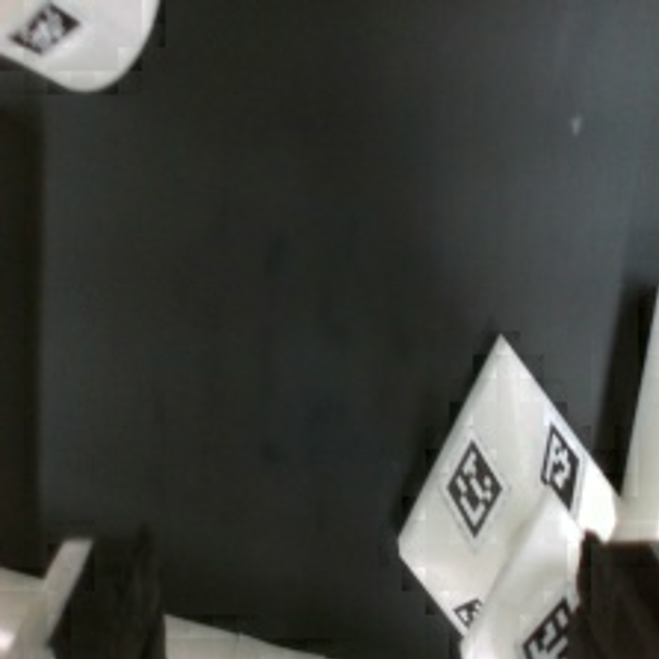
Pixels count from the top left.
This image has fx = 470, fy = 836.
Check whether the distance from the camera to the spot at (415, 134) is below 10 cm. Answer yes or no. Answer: No
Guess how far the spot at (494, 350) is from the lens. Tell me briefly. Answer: Approximately 24.7 cm.
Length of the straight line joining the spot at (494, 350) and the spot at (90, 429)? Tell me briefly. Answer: 22.2 cm
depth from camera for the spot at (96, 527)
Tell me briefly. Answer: Approximately 26.9 cm.
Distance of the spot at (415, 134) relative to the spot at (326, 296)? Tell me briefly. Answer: Close to 6.5 cm.
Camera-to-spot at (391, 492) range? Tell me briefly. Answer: 26.0 cm.
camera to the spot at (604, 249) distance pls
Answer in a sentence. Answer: The spot at (604, 249) sits about 23.8 cm away.
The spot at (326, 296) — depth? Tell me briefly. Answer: Looks like 24.6 cm.
